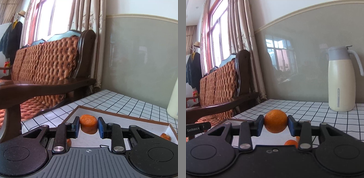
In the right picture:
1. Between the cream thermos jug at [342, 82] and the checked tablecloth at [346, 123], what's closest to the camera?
the checked tablecloth
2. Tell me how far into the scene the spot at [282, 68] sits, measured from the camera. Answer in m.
0.662 meters
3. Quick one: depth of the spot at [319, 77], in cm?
52.4 centimeters
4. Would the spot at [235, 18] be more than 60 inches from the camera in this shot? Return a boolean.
false
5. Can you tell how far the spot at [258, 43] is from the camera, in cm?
74.2 centimeters
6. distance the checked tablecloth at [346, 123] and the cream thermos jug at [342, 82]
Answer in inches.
6.2 inches
